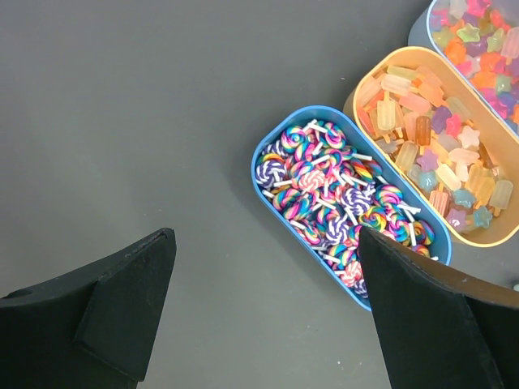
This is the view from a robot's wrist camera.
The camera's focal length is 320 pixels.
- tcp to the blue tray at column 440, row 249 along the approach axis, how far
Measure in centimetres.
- 6.1 cm.
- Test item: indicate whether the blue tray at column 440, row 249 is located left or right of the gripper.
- Right.
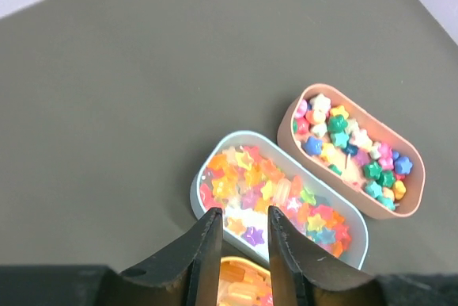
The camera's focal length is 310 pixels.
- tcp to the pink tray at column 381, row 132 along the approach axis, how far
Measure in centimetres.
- 21.0 cm.
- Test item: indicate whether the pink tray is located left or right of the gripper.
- Right.
